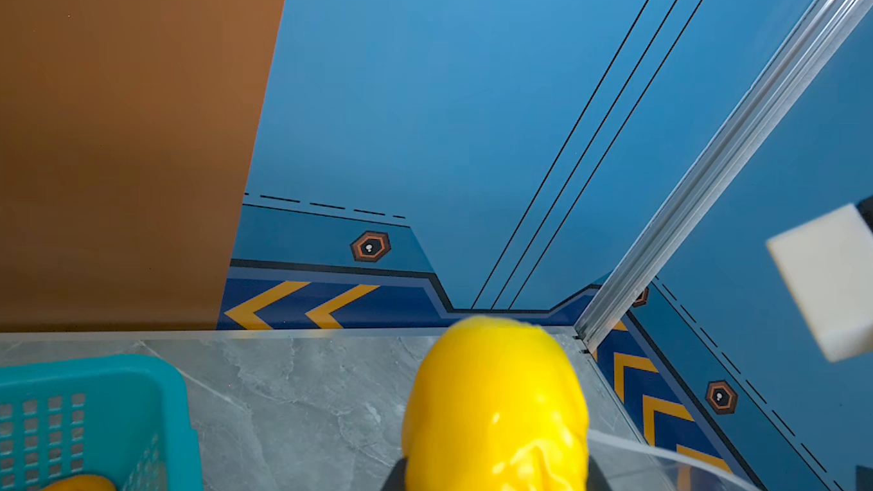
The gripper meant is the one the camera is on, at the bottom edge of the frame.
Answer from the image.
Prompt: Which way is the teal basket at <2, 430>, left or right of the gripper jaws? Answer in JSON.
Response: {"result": "left"}

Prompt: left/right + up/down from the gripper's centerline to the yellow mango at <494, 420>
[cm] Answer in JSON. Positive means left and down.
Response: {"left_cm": 0.1, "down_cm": -2.5}

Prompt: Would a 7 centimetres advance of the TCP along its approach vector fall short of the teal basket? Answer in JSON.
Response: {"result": true}

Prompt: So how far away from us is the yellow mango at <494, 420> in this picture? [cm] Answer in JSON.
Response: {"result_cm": 7.7}

